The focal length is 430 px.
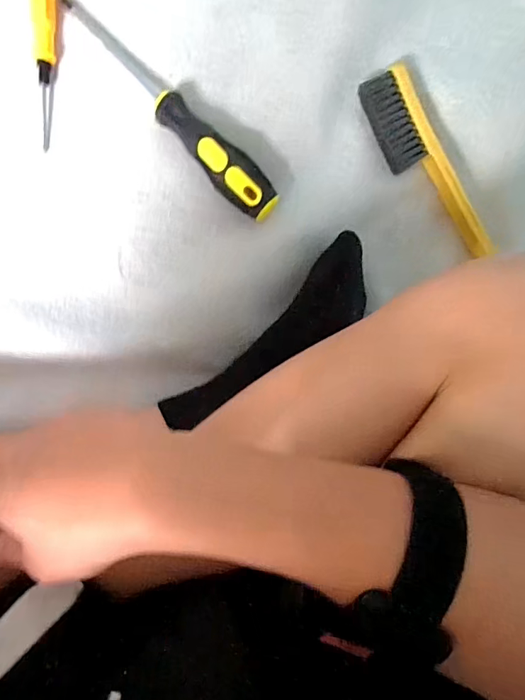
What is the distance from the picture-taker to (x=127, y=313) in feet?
1.109

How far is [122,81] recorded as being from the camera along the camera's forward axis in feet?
1.060

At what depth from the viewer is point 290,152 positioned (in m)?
0.328

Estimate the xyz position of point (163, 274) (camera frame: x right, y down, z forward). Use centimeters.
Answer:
(-7.9, -6.0, 34.0)

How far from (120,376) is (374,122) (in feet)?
0.886

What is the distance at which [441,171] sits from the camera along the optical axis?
0.320 meters

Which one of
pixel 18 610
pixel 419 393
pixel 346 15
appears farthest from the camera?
pixel 346 15

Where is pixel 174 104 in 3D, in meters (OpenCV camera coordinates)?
(-0.063, -0.172, 0.309)

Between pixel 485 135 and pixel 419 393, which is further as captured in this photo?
pixel 485 135

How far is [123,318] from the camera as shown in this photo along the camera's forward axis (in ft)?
1.105

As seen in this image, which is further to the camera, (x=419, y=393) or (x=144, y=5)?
(x=144, y=5)

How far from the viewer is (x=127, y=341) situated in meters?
0.336

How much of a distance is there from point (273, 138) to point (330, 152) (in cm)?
4.3

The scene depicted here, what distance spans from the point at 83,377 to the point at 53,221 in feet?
0.404

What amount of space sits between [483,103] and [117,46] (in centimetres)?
26.9

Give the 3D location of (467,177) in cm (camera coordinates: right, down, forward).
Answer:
(15.5, -13.0, 33.7)

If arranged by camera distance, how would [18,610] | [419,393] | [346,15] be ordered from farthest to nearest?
[346,15] > [18,610] > [419,393]

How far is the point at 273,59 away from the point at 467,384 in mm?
271

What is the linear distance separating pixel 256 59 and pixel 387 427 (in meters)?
0.279

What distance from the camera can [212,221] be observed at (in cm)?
33.4

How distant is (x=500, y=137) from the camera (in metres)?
0.331

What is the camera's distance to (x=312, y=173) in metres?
0.329
